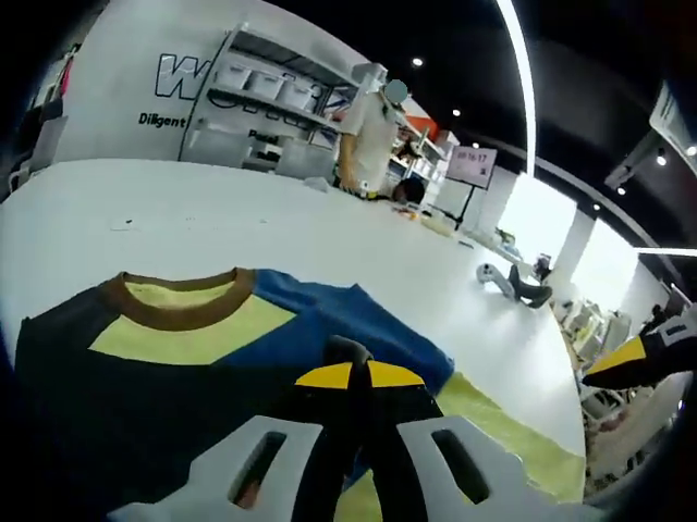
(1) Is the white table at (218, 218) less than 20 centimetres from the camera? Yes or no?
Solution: No.
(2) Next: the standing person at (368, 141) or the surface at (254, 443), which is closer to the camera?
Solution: The surface at (254, 443).
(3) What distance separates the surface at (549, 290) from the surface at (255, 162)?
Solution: 210.6 centimetres.
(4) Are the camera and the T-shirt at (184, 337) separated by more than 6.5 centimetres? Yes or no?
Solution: Yes.
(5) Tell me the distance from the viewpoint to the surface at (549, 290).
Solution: 50.2 centimetres.
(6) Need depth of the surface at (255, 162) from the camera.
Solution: 173.4 centimetres.
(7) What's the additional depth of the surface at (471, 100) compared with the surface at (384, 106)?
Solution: 191.2 centimetres.
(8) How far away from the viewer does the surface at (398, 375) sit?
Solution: 9.0 centimetres.
